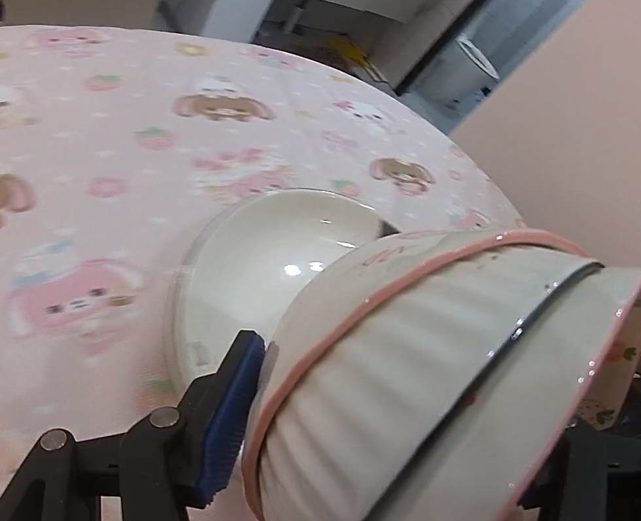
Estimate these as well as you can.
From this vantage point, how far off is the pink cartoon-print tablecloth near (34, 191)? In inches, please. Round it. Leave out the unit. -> 9
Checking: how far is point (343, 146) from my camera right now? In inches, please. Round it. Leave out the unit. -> 16
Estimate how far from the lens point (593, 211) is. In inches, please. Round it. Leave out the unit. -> 21
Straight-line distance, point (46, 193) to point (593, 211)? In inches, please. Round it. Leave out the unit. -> 28
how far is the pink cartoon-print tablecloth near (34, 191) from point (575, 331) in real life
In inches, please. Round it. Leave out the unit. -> 11
